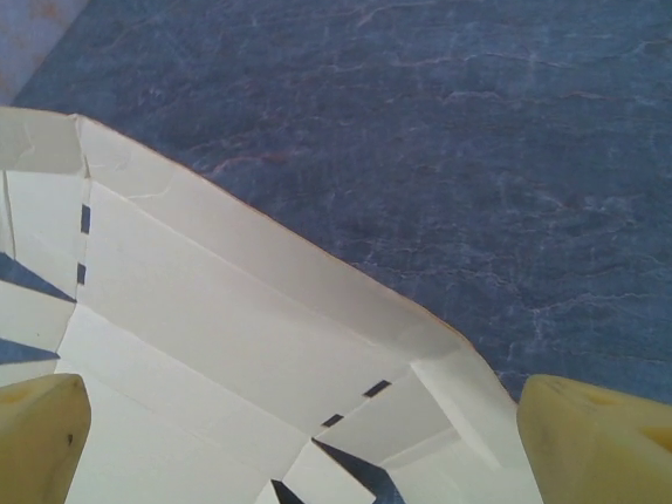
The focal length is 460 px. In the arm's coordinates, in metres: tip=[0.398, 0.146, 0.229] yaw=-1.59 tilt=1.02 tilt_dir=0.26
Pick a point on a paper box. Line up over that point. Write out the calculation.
Paper box: at (216, 311)
Going straight down, the gripper lands at: (426, 440)
Gap right in the picture ~ -0.069 m
Gap up in the picture ~ 0.047 m
Picture right, in the arm's axes = (cos(yaw), sin(yaw)) = (cos(-1.59), sin(-1.59)) = (-0.019, -1.000)
Picture up, in the arm's axes = (-sin(yaw), cos(yaw)) = (1.000, -0.019)
Move = gap right * picture right + gap up * picture up = -0.069 * (-0.019, -1.000) + 0.047 * (1.000, -0.019) = (0.048, 0.068) m
Target = tip + move = (0.398, 0.146) + (0.048, 0.068) = (0.446, 0.214) m
Distance to move = sqrt(0.048**2 + 0.068**2) = 0.083 m
Lined up before the move (within 0.02 m)? 0.083 >= 0.02, so no
